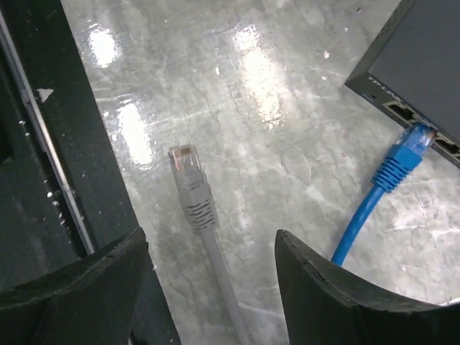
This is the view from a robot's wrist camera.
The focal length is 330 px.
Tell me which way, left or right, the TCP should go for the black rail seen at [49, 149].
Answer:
Easy: left.
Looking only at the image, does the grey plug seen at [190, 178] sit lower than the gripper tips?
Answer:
Nope.
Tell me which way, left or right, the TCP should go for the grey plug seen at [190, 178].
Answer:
Easy: left.
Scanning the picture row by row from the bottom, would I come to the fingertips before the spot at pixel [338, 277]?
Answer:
Nope.
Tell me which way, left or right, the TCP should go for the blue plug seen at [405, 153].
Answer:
Easy: right.
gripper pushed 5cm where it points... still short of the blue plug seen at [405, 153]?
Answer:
nope
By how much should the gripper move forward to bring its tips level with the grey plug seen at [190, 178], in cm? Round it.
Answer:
Roughly 3cm.
